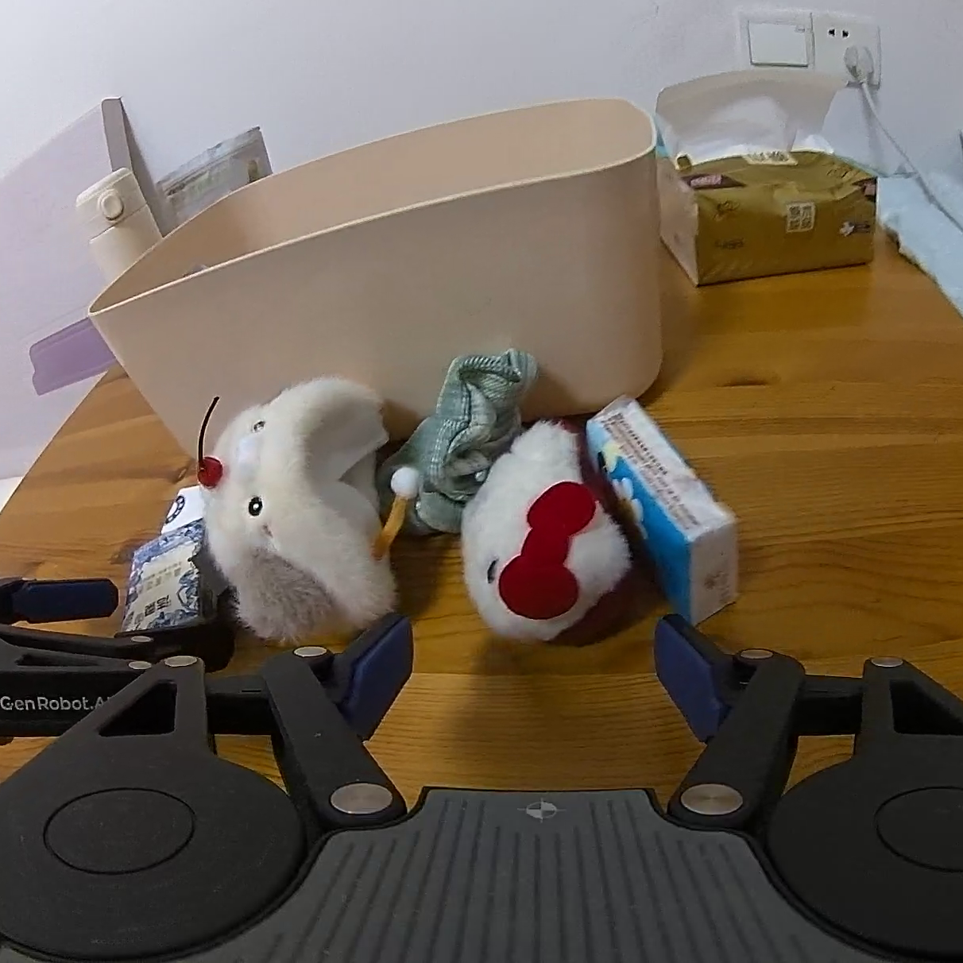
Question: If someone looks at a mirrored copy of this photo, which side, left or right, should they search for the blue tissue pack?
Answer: Left

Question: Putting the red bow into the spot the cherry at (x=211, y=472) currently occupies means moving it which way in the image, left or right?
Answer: Left

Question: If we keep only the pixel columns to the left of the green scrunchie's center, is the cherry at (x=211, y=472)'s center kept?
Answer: Yes

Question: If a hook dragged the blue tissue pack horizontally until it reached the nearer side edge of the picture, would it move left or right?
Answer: Right

